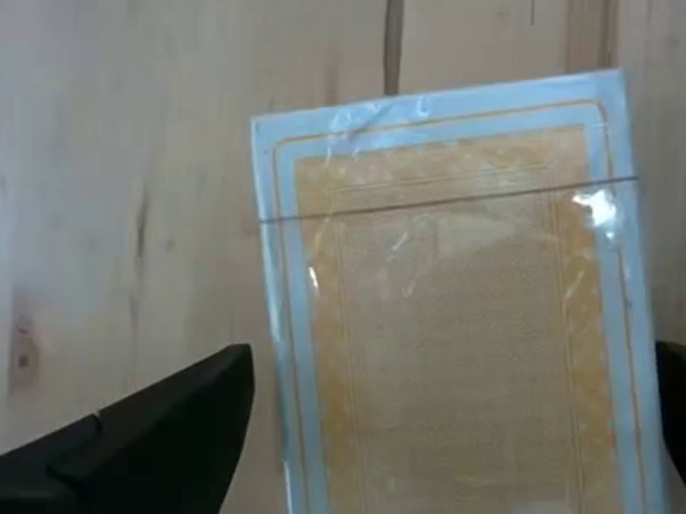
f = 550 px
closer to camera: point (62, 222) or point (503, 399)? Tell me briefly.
Depth-wise, of point (62, 222) and point (503, 399), the nearer is point (503, 399).
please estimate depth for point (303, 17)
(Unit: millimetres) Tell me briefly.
Relative to the camera, point (303, 17) sits at a depth of 112 mm.
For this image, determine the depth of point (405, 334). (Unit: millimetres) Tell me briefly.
The distance from the camera to point (405, 334) is 89 mm.
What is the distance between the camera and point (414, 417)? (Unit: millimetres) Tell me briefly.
Point (414, 417) is at a depth of 89 mm.
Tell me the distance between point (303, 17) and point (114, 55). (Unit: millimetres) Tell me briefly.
The straight-line distance between point (303, 17) and point (114, 55) is 41 mm.
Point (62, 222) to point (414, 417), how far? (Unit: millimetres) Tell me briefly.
The Euclidean distance from point (62, 222) to point (414, 417) measures 86 mm.
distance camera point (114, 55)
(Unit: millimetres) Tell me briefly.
From the viewpoint of this photo, point (114, 55) is 122 mm away.
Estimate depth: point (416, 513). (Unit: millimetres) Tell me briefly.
Along the camera's viewing axis, point (416, 513) is 89 mm out.
